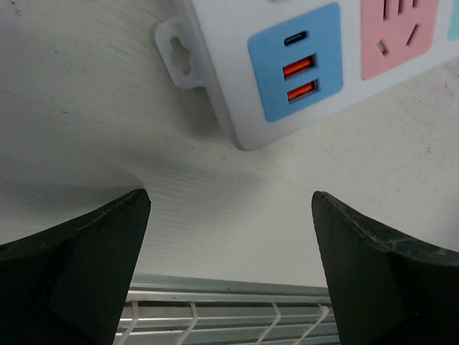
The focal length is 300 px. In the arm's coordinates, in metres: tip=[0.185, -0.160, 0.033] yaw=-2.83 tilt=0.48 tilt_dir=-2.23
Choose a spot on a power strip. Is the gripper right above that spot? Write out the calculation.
Power strip: at (288, 49)
Where the gripper would land: (216, 176)
Gap right in the picture ≈ 0.017 m
Gap up in the picture ≈ 0.072 m
Picture right, in the arm's axes = (cos(yaw), sin(yaw)) = (cos(-2.83), sin(-2.83)) = (-0.952, -0.307)
Picture up, in the arm's axes = (-sin(yaw), cos(yaw)) = (0.307, -0.952)
Move = gap right × picture right + gap up × picture up = 0.017 × (-0.952, -0.307) + 0.072 × (0.307, -0.952) = (0.006, -0.074) m
New position = tip + move = (0.185, -0.160) + (0.006, -0.074) = (0.191, -0.234) m
Distance to move = √(0.006² + (-0.074)²) = 0.074 m
Lined up (within 0.02 m)? 0.074 ≥ 0.02, so no
